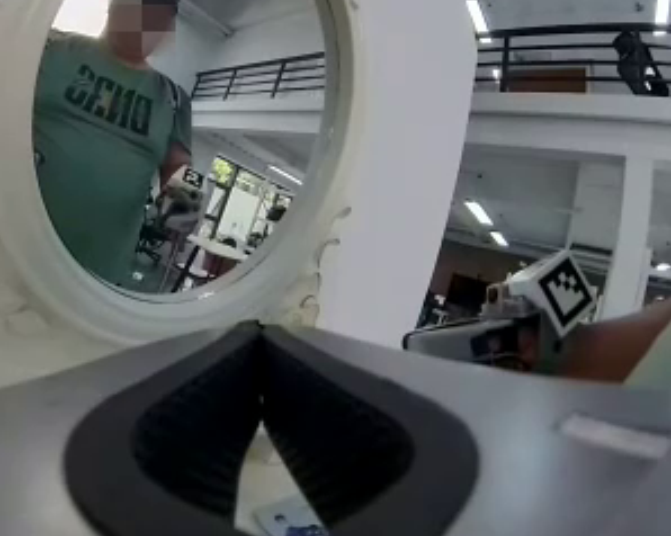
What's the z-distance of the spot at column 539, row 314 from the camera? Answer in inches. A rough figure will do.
13 inches
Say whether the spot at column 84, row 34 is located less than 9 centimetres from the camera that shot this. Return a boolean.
False
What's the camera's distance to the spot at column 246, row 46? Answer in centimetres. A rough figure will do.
40 centimetres
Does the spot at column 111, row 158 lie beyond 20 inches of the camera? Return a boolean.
False
